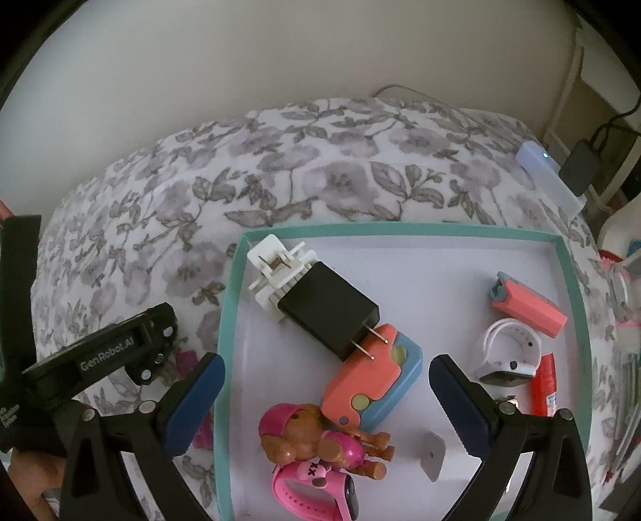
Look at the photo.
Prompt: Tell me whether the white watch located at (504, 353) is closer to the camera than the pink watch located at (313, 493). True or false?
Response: False.

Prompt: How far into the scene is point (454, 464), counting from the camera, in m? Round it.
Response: 0.09 m.

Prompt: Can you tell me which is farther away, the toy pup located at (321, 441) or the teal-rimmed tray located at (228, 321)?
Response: The teal-rimmed tray.

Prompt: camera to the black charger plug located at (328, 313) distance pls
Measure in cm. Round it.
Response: 15 cm.

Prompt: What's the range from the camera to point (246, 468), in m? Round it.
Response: 0.14 m.

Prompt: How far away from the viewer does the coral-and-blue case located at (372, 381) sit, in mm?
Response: 138 mm.

